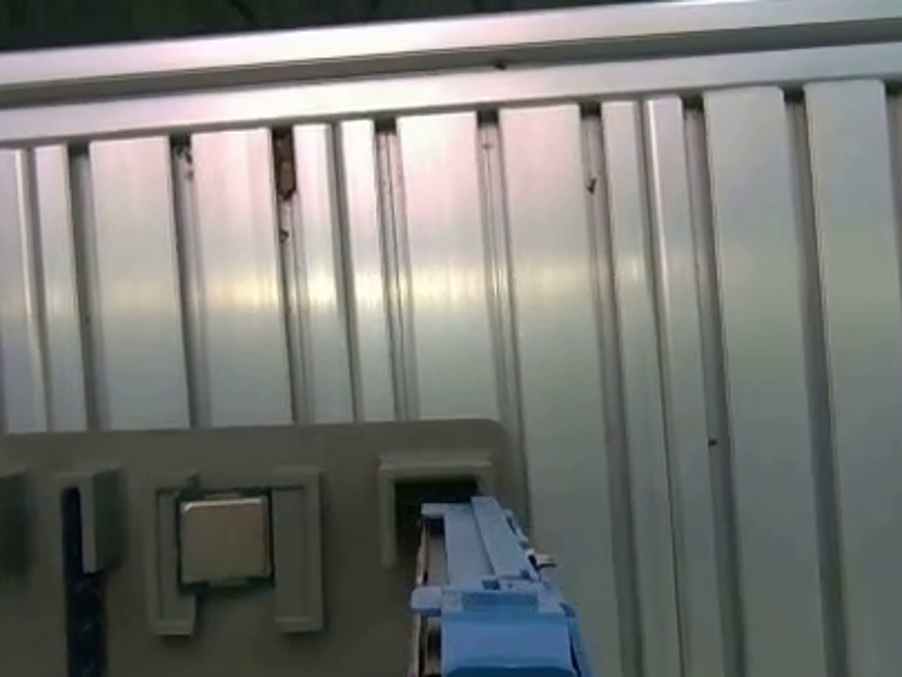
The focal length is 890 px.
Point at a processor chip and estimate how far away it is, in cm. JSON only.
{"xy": [223, 535], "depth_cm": 32.4}
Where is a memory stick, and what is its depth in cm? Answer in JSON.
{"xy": [81, 620], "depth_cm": 32.1}
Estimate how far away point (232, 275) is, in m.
0.34
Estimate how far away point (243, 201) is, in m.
0.34
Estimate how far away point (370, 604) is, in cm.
33.2
